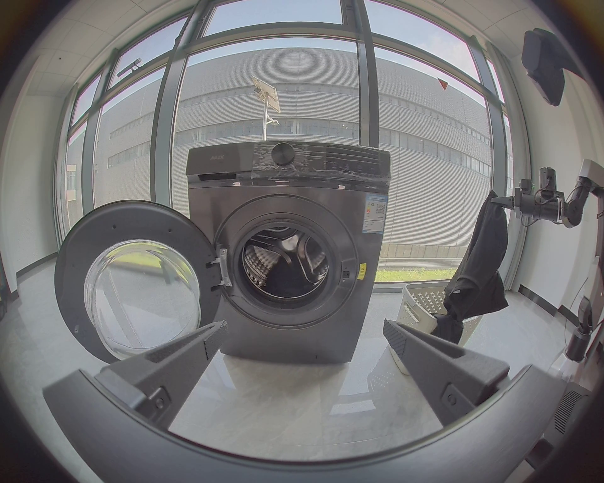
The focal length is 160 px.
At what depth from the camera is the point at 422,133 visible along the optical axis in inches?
35.06

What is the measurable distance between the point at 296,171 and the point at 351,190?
6.02 inches

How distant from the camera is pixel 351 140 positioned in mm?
942

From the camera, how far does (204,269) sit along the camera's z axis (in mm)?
411

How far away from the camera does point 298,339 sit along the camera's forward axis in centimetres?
56.2

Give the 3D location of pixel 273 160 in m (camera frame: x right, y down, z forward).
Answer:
(-0.071, -0.204, 0.383)

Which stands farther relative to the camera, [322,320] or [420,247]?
[420,247]

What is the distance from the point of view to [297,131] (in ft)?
3.067

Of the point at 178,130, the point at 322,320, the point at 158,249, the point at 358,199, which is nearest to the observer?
the point at 158,249

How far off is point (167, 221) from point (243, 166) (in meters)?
0.233

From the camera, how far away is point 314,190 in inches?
16.36

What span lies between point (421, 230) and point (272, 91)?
147.8 cm

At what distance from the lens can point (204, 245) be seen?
0.401 metres

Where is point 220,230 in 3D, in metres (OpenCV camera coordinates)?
(-0.239, -0.031, 0.454)

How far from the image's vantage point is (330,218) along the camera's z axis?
1.444ft

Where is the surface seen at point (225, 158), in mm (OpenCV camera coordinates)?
(-207, -224, 391)

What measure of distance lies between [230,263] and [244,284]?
0.294ft

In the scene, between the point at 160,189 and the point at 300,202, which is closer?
the point at 300,202

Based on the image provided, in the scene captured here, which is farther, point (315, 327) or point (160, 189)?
point (160, 189)

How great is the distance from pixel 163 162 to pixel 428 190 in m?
2.014

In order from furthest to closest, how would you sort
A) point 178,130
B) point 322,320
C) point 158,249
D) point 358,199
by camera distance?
point 178,130, point 322,320, point 358,199, point 158,249

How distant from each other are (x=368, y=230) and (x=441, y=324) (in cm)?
39.9

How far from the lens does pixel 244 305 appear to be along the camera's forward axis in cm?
52.8
